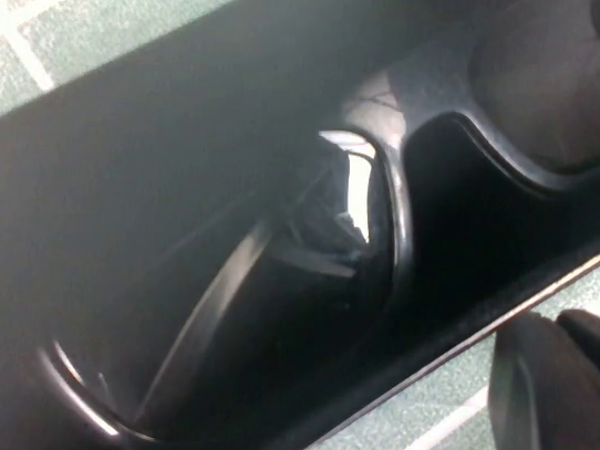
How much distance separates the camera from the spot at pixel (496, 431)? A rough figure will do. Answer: 11 cm
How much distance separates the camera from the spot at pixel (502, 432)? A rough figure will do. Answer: 11 cm
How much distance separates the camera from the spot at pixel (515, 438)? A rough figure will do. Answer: 10 cm
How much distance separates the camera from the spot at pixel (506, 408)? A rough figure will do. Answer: 11 cm
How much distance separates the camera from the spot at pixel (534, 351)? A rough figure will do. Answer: 10 cm
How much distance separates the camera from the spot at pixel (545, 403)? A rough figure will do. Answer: 8 cm
